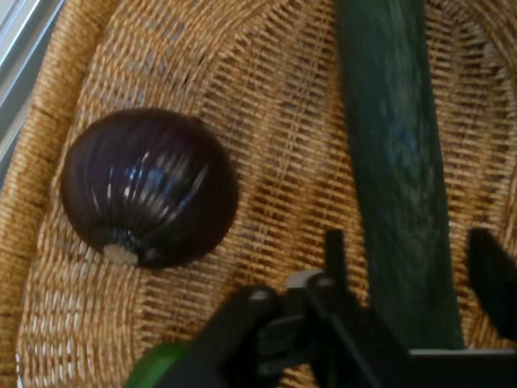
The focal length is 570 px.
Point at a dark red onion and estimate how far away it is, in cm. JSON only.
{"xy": [146, 184], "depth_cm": 24.4}
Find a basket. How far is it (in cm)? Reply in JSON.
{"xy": [265, 76], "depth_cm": 31.6}
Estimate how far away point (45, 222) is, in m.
0.28
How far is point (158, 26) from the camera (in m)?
0.30
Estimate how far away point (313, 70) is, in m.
0.31
